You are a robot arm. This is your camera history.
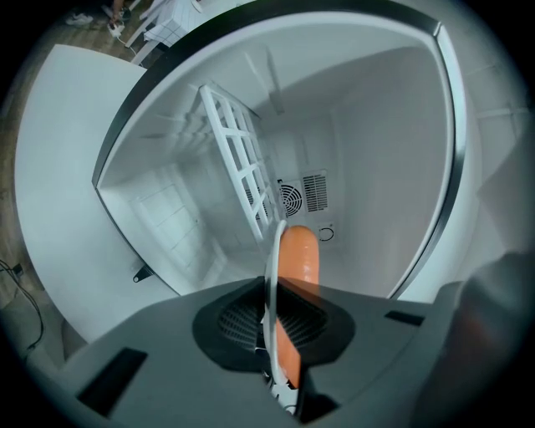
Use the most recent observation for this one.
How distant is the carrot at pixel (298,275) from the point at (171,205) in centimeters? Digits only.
31.8

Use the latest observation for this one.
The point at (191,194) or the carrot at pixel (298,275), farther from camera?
point at (191,194)

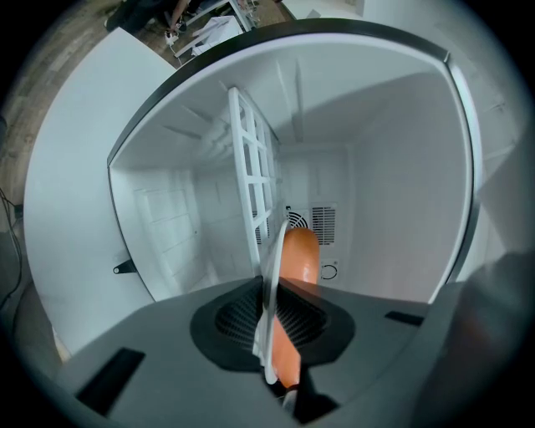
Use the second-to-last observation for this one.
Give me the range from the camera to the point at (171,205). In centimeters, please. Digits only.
26.6

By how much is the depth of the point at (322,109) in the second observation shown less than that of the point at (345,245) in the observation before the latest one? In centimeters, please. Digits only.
19.5

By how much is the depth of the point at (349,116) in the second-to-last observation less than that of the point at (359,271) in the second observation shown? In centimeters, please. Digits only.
5.6

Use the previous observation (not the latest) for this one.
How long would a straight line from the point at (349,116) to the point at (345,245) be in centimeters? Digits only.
29.3

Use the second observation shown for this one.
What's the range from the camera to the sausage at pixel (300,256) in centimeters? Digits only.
12.9

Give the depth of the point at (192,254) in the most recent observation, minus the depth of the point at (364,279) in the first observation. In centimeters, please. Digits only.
11.3

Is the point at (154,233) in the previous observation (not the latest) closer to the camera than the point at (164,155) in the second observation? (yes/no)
no

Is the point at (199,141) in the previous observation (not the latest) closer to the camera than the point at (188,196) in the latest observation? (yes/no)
yes

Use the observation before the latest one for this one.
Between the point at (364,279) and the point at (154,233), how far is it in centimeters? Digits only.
44.5

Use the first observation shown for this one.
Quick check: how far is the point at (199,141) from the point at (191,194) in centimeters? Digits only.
17.4

